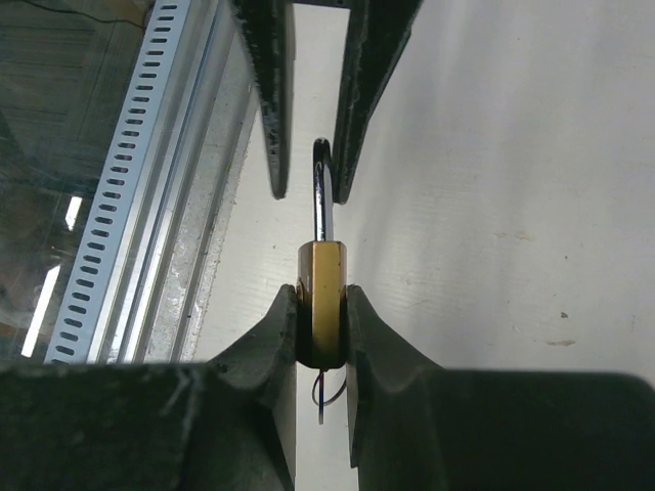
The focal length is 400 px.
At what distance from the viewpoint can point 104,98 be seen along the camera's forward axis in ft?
1.180

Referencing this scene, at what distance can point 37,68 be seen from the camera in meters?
0.391

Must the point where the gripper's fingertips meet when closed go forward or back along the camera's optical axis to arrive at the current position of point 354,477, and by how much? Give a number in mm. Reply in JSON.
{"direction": "back", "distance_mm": 69}

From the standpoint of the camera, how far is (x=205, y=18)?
1.117 ft

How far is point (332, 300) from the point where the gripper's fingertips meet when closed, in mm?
27

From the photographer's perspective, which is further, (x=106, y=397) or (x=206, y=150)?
(x=206, y=150)

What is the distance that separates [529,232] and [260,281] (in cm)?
18.1

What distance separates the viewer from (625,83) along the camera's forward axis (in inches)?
9.93

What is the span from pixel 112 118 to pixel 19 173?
0.335 ft

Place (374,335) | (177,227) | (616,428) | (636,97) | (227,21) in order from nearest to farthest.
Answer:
(616,428) → (374,335) → (636,97) → (177,227) → (227,21)

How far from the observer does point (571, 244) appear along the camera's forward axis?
24.3 centimetres

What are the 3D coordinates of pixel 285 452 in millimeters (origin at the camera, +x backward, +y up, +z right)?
(-67, -35, -7)

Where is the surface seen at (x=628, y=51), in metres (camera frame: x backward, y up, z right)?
(-0.255, 0.127, 0.194)

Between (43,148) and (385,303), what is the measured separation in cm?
34.1

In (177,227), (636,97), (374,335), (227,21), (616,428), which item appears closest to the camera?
(616,428)

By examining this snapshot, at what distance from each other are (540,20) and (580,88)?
5.7 cm

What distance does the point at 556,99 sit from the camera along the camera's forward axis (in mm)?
260

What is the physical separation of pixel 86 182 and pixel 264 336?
0.324 metres

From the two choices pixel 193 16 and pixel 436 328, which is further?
pixel 193 16

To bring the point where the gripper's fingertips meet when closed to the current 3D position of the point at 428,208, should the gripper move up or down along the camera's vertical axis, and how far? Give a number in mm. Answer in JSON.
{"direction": "up", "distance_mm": 44}

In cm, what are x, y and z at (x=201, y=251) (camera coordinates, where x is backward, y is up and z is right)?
(-30.2, -0.2, -9.7)

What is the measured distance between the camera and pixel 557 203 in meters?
0.249

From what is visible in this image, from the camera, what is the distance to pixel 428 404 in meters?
0.036

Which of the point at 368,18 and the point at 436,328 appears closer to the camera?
the point at 368,18

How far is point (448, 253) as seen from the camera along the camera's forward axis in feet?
0.847

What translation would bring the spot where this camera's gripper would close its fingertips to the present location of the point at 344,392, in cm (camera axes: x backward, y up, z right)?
(-10.8, -7.6, 1.1)

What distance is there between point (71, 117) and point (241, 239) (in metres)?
0.221
